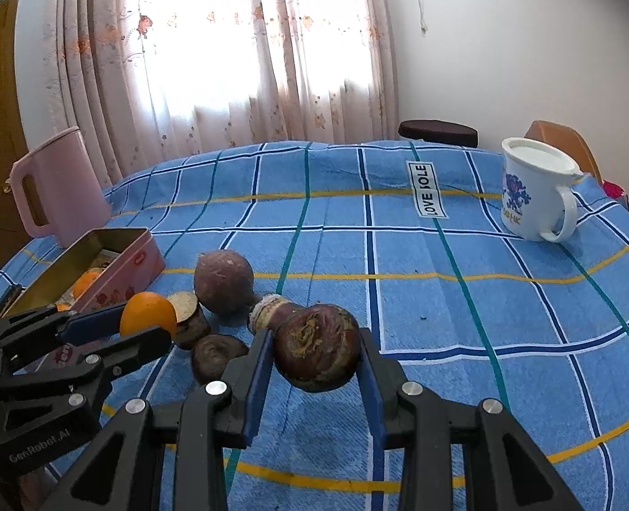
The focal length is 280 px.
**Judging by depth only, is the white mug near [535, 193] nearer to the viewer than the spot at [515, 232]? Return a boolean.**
True

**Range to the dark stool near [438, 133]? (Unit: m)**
Roughly 1.612 m.

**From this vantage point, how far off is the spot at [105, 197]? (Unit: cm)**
It's about 48.6 cm away.

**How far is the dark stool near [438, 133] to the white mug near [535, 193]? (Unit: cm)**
Around 172.0 cm.

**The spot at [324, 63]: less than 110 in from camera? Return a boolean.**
True

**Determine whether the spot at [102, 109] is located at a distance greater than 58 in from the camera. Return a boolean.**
False

